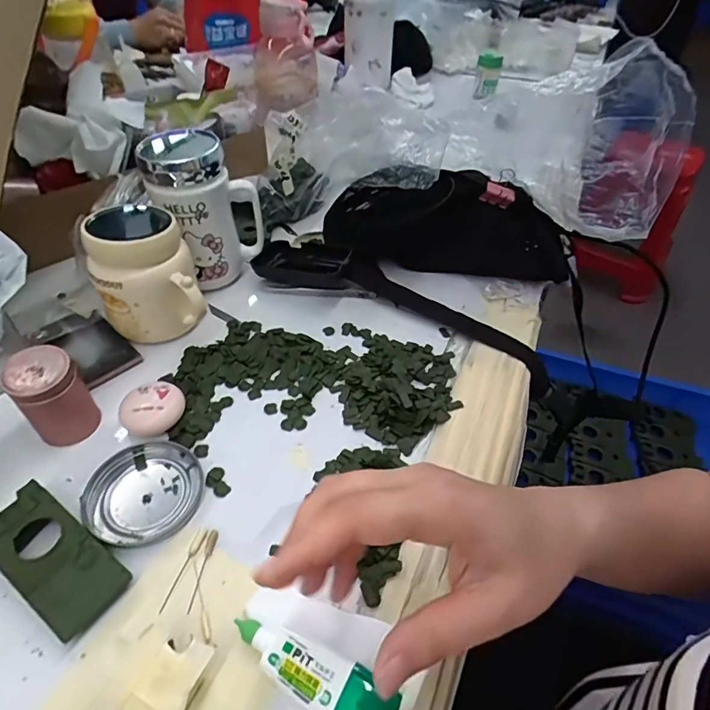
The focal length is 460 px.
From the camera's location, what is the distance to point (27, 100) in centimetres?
47.9

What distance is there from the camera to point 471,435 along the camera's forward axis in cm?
38.1

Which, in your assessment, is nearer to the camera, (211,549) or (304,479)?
(211,549)

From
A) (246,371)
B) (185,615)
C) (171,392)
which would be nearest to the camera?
(185,615)

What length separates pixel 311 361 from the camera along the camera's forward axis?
42.8 centimetres

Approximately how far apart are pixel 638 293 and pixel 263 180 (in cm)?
164.3

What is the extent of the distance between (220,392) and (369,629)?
221 millimetres

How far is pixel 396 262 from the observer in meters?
0.54

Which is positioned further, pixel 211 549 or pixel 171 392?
pixel 171 392

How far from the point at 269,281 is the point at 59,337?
0.676 feet

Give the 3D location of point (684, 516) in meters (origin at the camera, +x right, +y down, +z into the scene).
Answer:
(0.208, 0.102, 0.293)

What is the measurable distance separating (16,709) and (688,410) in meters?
0.99

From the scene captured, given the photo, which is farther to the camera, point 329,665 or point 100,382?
point 100,382

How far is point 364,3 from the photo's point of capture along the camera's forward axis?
34.28 inches

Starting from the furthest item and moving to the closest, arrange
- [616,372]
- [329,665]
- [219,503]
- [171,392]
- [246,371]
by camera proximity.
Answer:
[616,372] > [246,371] > [171,392] > [219,503] > [329,665]

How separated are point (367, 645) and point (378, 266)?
1.237 feet

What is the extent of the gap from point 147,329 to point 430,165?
0.29 meters

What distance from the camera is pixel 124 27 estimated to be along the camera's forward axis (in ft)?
3.60

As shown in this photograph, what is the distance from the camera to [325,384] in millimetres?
416

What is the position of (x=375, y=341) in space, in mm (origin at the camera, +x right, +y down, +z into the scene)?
(20, -13, 452)

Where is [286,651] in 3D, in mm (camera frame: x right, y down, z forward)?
(-37, 161, 252)

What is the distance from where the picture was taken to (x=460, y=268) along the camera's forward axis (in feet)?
1.76

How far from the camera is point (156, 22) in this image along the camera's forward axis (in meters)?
1.10
